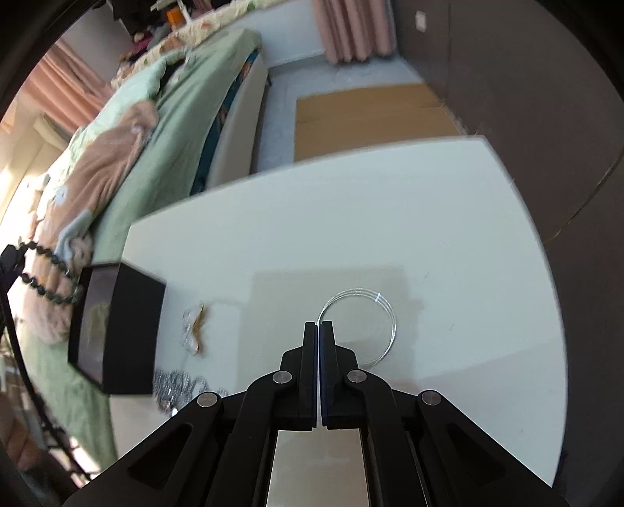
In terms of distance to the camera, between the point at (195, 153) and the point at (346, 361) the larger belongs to the point at (195, 153).
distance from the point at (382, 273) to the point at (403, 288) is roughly 18 mm
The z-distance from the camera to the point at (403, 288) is 151 mm.
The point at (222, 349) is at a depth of 169 mm.
